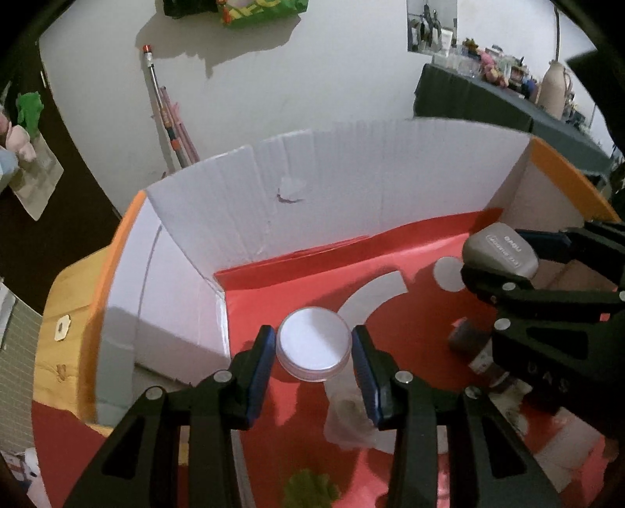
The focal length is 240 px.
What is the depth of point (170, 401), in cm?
6.5
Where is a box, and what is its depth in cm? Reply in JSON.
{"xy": [351, 176], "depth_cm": 13.1}
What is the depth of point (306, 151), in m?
0.11
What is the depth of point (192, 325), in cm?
12.9
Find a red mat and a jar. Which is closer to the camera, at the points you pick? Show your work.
Red mat: at (410, 332), depth: about 15.3 cm
Jar: at (312, 344), depth: about 11.7 cm
Compare the depths: 11.7 < 15.3
Closer to the camera: jar
